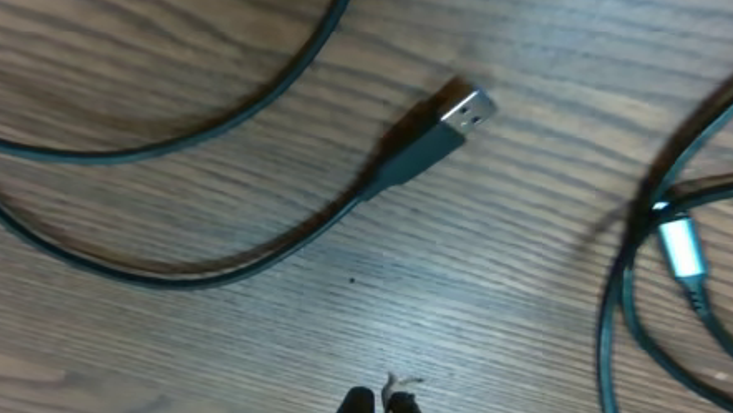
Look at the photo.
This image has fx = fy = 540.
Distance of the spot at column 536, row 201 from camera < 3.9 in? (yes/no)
No.

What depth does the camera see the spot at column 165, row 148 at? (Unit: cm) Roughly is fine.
Roughly 17 cm.

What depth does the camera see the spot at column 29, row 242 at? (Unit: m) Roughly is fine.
Around 0.20 m.

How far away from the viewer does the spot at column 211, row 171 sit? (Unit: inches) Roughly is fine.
Maybe 7 in.

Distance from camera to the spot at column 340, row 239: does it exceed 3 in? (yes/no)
Yes.

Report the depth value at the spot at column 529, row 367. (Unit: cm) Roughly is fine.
Looks like 20 cm.

